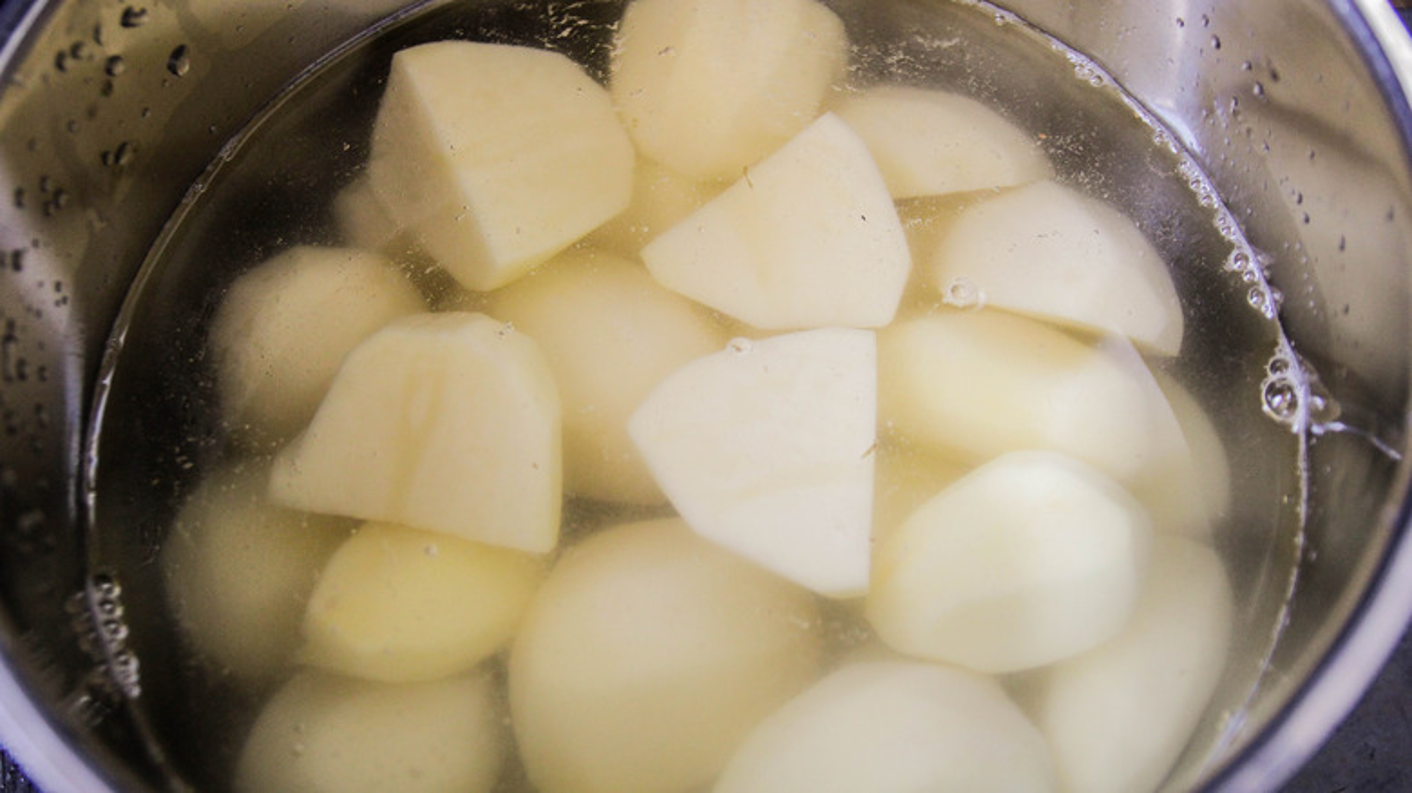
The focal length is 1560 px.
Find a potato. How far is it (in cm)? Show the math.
Position in the image: (1023, 391)
Edge pixels: (878, 363), (1179, 428)
Size in pixels = sqrt((1179 - 878)^2 + (428 - 363)^2) = 308 px
True size: about 5.8 cm
Depth = focal length * true size / size in pixels = 1560 * 5.8 / 308 = 29.4 cm
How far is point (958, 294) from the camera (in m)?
0.30
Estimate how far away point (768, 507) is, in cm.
27.4
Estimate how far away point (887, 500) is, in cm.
28.2
